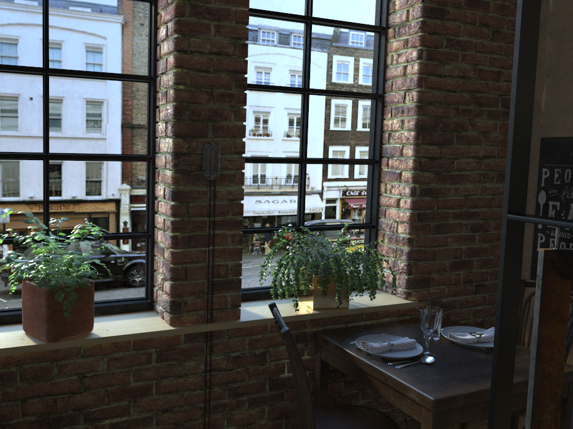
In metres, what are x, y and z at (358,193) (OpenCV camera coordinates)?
(0.38, -0.11, 2.96)

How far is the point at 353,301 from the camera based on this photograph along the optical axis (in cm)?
276

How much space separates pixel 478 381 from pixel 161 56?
1763 mm

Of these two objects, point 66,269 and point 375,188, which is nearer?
point 66,269

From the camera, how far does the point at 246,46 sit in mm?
2243

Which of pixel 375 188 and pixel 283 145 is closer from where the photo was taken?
pixel 283 145

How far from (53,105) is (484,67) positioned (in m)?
2.11

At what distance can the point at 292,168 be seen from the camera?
2.75 metres

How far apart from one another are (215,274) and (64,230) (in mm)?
660

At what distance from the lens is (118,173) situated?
233cm

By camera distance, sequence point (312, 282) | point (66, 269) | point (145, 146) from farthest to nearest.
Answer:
point (312, 282), point (145, 146), point (66, 269)

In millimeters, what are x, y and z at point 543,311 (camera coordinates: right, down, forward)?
(462, 175, 1058)

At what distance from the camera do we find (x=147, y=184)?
2398mm

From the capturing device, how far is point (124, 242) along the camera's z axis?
238cm

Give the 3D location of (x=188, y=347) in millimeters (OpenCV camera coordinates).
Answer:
(-403, 549, 2269)

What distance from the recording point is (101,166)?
229 cm

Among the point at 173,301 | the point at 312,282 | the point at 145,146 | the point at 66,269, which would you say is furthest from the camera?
the point at 312,282

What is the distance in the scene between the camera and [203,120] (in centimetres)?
220

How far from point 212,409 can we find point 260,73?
1525 millimetres

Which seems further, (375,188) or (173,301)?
(375,188)

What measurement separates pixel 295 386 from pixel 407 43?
1.70 m

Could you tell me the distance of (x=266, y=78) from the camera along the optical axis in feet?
8.61

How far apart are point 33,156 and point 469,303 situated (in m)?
2.27
